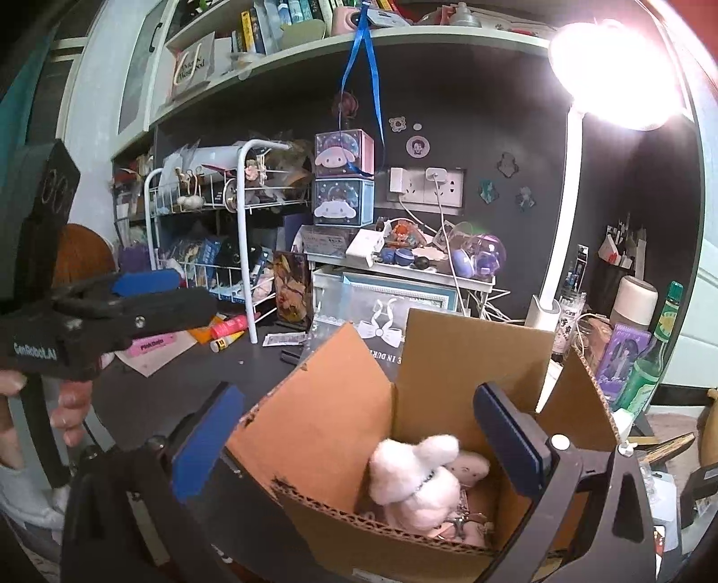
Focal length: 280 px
Q1. Checking: how far is the surface at 211,232 from my camera right now (cm)? A rough figure will do.
A1. 73

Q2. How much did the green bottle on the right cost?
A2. I can't tell from the photo how much the green bottle cost.

Q3. quick check: the white plush toy at 417,484 or the surface at 262,280 closer to cam?
A3. white plush toy at 417,484

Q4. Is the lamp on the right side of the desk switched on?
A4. Yes, the lamp is shining brightly.

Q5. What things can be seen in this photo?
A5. In view are a cardboard box with plush toys in it, a lamp, a green bottle, a white wire rack, two stacked boxes with cartoon characters, a power outlet, a blue ribbon, a shelf with books, and black and blue grippers.

Q6. Along the viewing direction, how far away is the open cardboard box at 340,417 (cm)? A rough figure will do.
A6. 18

